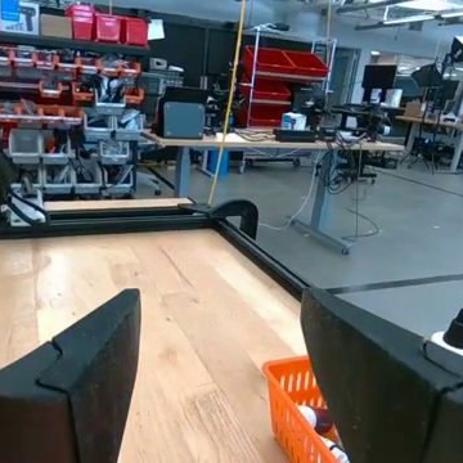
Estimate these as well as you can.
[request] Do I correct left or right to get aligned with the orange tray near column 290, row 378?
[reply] right
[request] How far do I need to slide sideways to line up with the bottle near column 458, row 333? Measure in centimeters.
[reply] 16.5 centimetres right
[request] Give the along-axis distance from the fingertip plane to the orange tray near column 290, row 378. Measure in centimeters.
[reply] 15.1 centimetres
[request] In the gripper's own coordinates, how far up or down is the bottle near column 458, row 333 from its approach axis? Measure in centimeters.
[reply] 9.4 centimetres down
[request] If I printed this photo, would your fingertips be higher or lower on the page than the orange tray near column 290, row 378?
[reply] higher
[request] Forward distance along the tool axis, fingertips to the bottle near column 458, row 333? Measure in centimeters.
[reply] 12.5 centimetres
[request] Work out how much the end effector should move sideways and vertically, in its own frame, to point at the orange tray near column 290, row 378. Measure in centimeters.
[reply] 7.0 centimetres right and 15.0 centimetres down
